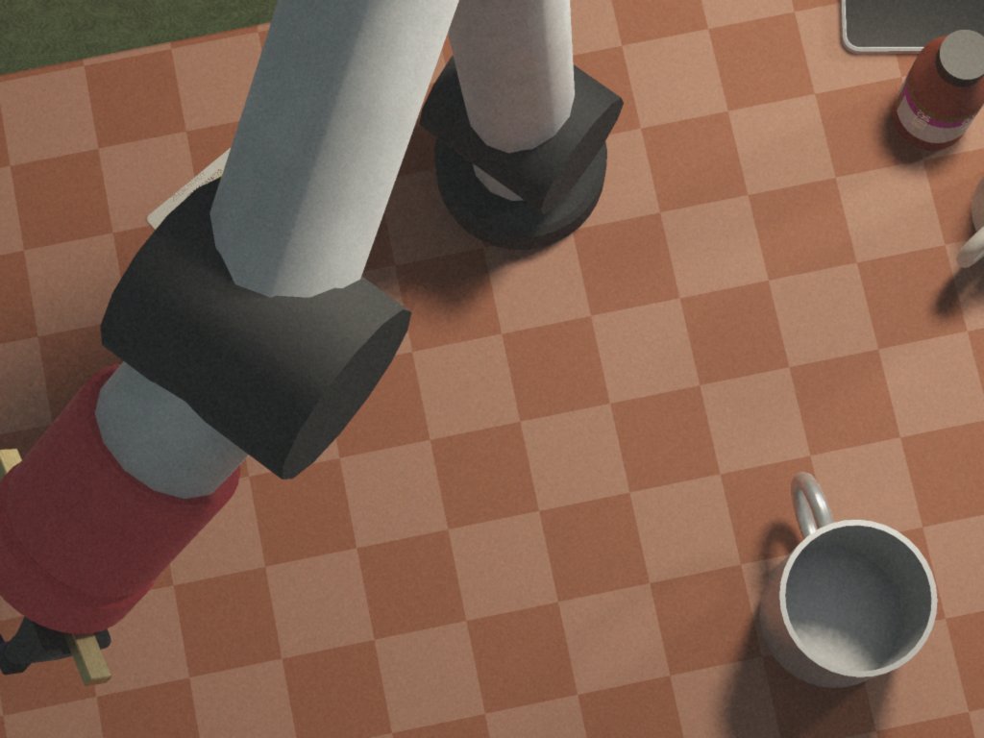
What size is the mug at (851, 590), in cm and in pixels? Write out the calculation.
Physical size ≈ 10.0 cm
Edges: (827, 686), (870, 520)
Size in the image = √((870 − 827)² + (686 − 520)²) = 171 px
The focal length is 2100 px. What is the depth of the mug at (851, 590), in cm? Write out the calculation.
Distance = focal length × physical size / size in the image = 2100 × 10.0 / 171 = 122.8 cm
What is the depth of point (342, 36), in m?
0.717
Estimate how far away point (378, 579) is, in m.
1.241
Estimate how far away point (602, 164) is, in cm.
125.9
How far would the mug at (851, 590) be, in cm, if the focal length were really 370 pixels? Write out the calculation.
Distance = focal length × physical size / size in the image = 370 × 10.0 / 171 = 21.6 cm
